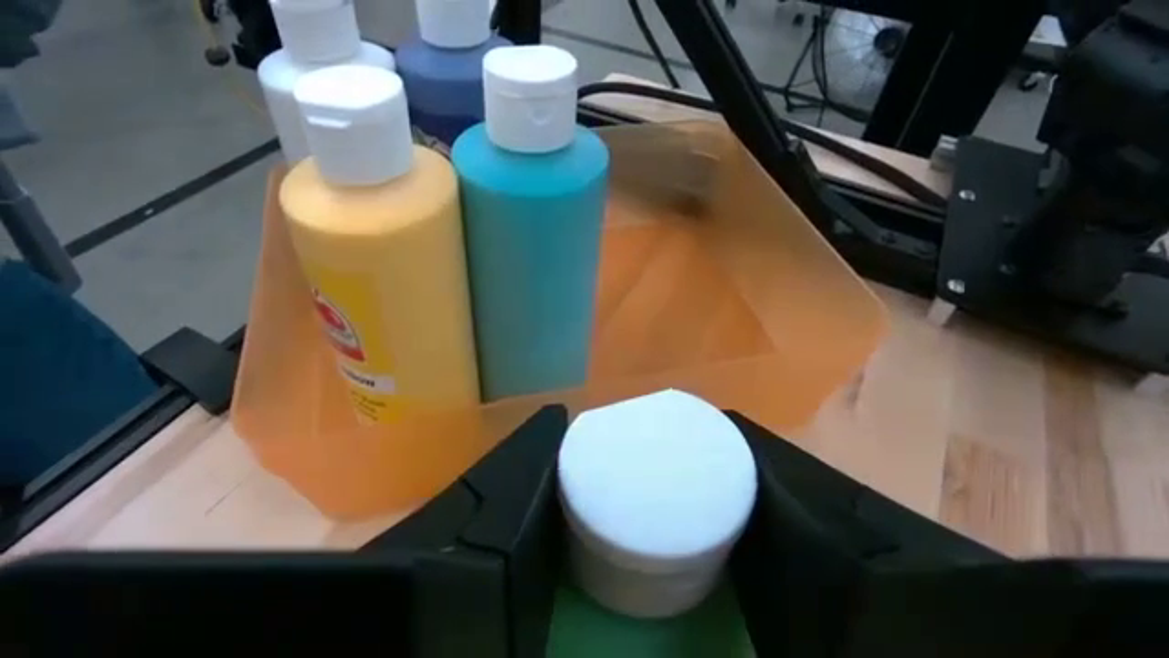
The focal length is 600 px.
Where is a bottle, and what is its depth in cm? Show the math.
Position in the image: (530, 158)
Endpoints: (465, 227), (603, 210)
Size in the image = sqrt((603 - 465)**2 + (227 - 210)**2) = 139 px
True size ~ 4.4 cm
Distance = focal length * true size / size in the image = 600 * 4.4 / 139 = 19.0 cm
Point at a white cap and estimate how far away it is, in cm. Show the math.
Position in the image: (351, 97)
Endpoints: (344, 66), (367, 184)
Size in the image = sqrt((367 - 344)**2 + (184 - 66)**2) = 120 px
True size ~ 3.1 cm
Distance = focal length * true size / size in the image = 600 * 3.1 / 120 = 15.5 cm
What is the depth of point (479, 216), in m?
0.177
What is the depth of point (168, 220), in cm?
172.3
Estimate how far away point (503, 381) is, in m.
0.227
